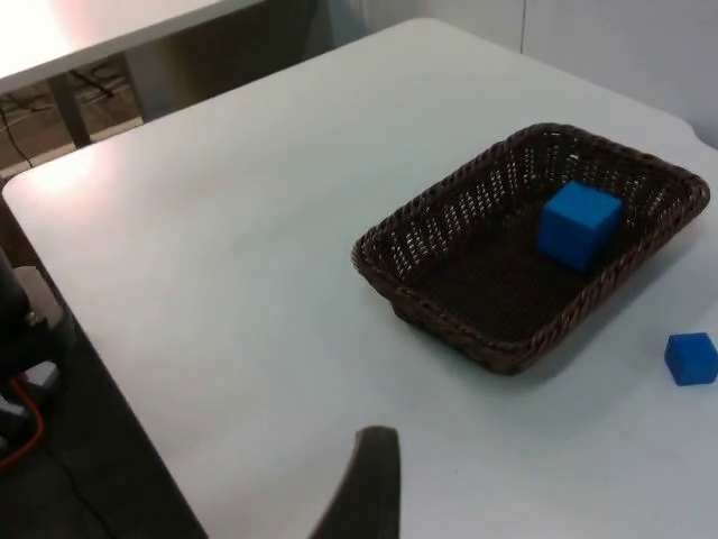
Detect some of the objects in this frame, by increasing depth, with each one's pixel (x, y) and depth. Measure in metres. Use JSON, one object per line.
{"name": "blue cube", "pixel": [691, 358], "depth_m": 0.527}
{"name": "blue cube", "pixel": [579, 221], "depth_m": 0.599}
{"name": "brown wicker basket", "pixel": [460, 263], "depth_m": 0.657}

